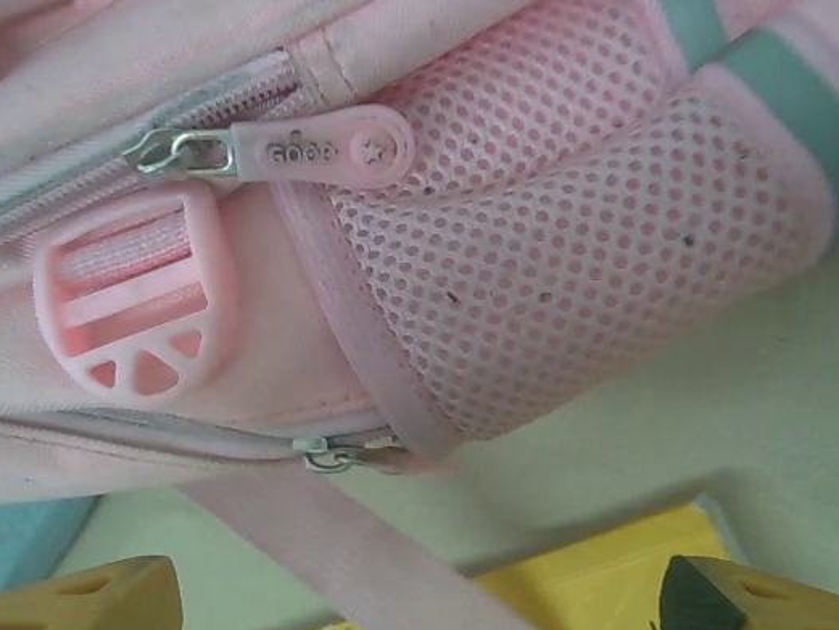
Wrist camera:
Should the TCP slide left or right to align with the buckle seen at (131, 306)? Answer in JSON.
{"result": "left"}
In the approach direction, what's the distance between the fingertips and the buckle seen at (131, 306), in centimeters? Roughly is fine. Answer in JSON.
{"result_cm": 3}
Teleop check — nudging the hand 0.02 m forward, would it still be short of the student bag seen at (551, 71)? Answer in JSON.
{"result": true}
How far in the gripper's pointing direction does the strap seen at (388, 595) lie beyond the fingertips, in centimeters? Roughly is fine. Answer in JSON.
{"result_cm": 5}
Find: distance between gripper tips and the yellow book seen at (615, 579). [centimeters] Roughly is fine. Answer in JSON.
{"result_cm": 8}
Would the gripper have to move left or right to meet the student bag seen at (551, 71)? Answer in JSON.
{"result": "right"}
